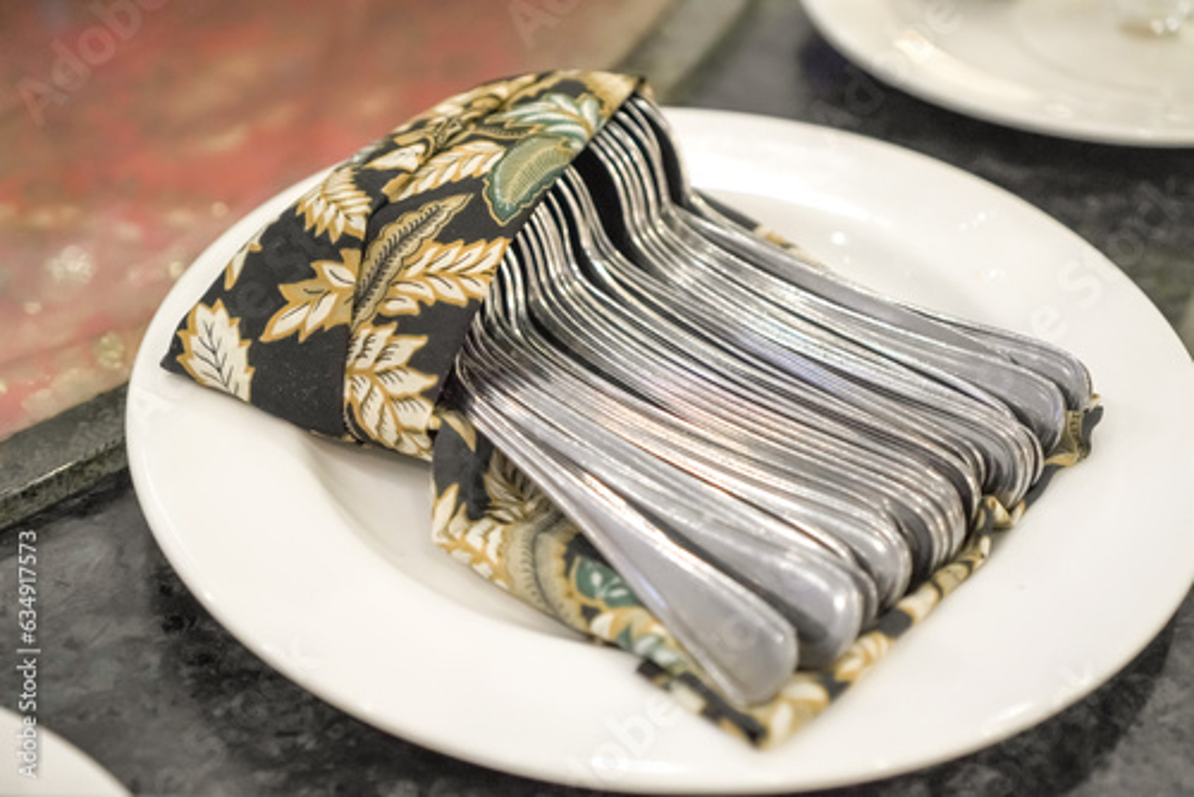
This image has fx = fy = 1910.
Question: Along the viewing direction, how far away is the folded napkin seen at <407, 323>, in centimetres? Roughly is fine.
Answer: Looks like 50 cm.

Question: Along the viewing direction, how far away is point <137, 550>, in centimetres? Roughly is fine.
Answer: Looks like 52 cm.

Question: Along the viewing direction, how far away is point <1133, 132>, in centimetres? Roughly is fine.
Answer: Looks like 65 cm.

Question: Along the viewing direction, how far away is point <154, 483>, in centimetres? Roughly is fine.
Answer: Looks like 48 cm.

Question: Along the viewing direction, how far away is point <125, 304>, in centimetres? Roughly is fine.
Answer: Looks like 62 cm.

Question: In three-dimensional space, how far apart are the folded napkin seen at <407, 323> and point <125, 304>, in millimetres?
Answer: Approximately 156 mm.

